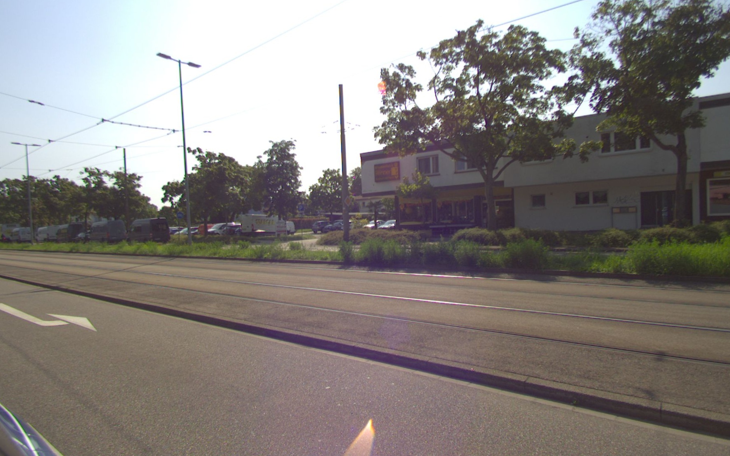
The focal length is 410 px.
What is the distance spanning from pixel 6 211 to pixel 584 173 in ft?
300

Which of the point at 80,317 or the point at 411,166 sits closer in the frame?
the point at 80,317

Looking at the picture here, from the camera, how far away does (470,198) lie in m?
31.5

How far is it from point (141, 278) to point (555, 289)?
1199 centimetres

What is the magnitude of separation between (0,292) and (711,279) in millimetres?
17194

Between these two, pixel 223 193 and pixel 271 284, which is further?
pixel 223 193

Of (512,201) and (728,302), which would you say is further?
(512,201)

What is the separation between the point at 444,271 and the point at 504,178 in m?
18.4

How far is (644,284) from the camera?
27.6 feet

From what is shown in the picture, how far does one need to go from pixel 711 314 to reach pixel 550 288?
8.78 ft

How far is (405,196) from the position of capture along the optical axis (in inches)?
1133

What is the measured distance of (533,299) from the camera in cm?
715

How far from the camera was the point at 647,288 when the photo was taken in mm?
7863

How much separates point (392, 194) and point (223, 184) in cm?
1559

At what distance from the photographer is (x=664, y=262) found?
8.99 metres

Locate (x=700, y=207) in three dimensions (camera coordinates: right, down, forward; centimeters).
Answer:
(1857, -111, 2352)

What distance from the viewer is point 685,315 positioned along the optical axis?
576 cm

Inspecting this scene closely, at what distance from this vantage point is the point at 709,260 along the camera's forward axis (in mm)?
8619

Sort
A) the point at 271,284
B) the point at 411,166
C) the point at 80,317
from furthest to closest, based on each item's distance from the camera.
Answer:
the point at 411,166 → the point at 271,284 → the point at 80,317

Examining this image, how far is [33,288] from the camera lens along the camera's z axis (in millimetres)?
12213

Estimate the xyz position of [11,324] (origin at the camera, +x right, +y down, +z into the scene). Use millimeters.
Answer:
(-6115, 1620, 6909)

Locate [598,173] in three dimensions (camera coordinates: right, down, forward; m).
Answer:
(13.62, -3.10, 24.64)

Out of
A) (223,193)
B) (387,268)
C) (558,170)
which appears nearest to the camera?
(387,268)
